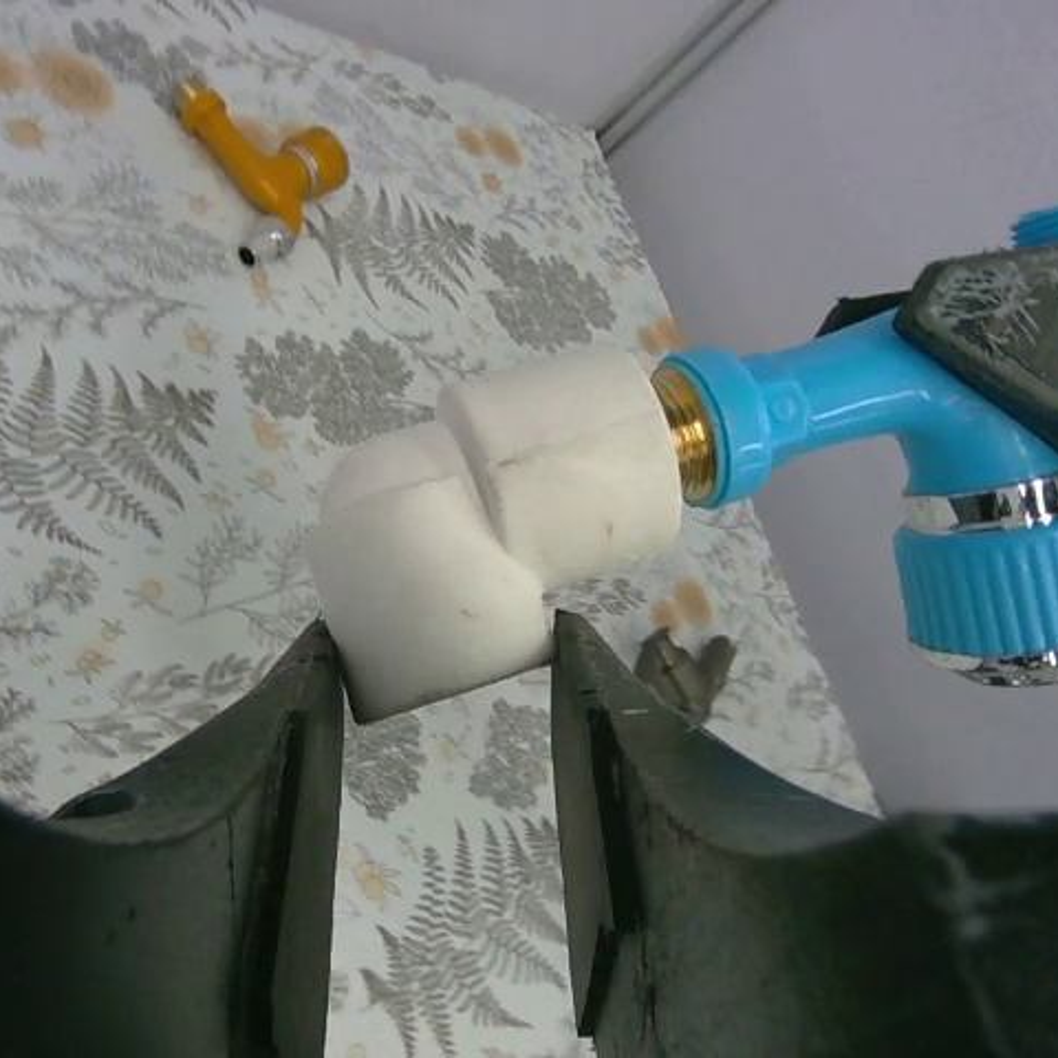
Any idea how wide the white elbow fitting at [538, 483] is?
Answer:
5.6 centimetres
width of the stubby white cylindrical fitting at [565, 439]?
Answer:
2.9 centimetres
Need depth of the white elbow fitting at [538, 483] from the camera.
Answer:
12.4 centimetres
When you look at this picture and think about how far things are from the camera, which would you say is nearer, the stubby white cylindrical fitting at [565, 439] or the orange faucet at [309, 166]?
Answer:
the stubby white cylindrical fitting
